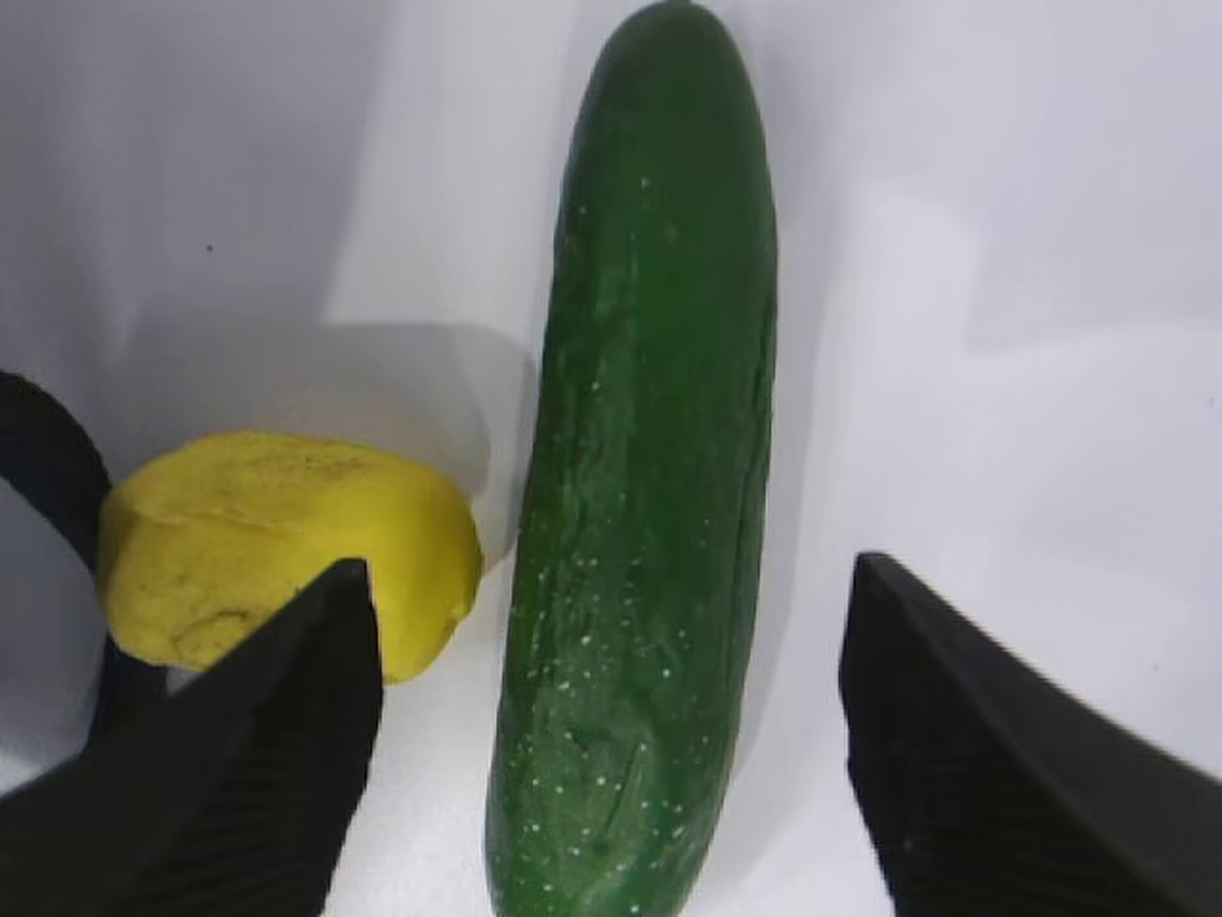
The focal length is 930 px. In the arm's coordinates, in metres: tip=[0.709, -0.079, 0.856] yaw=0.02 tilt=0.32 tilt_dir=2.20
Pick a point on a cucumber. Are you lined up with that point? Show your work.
Cucumber: pixel (652, 476)
Going straight down, the gripper lands at: (635, 555)
Gap right in the picture: about 0.002 m
Gap up in the picture: about 0.012 m
Picture right, in the arm's axes = (cos(yaw), sin(yaw)) = (cos(0.02), sin(0.02)) = (1.000, 0.020)
Picture up, in the arm's axes = (-sin(yaw), cos(yaw)) = (-0.020, 1.000)
Move = gap right * picture right + gap up * picture up = 0.002 * (1.000, 0.020) + 0.012 * (-0.020, 1.000) = (0.002, 0.012) m
Goal = tip + move = (0.709, -0.079) + (0.002, 0.012) = (0.711, -0.067) m
Length of the move = sqrt(0.002^2 + 0.012^2) = 0.012 m
Lined up (within 0.02 m)? 0.012 < 0.02, so yes
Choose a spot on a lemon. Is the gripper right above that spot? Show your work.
Lemon: pixel (287, 547)
Going straight down, the gripper lands at: (635, 555)
Gap right in the picture: about -0.057 m
Gap up in the picture: about -0.001 m
Picture right, in the arm's axes = (cos(yaw), sin(yaw)) = (cos(0.02), sin(0.02)) = (1.000, 0.020)
Picture up, in the arm's axes = (-sin(yaw), cos(yaw)) = (-0.020, 1.000)
Move = gap right * picture right + gap up * picture up = -0.057 * (1.000, 0.020) + (-0.001) * (-0.020, 1.000) = (-0.057, -0.002) m
Goal = tip + move = (0.709, -0.079) + (-0.057, -0.002) = (0.652, -0.081) m
Length of the move = sqrt((-0.057)^2 + (-0.002)^2) = 0.057 m
Lined up (within 0.02 m)? 0.057 >= 0.02, so no
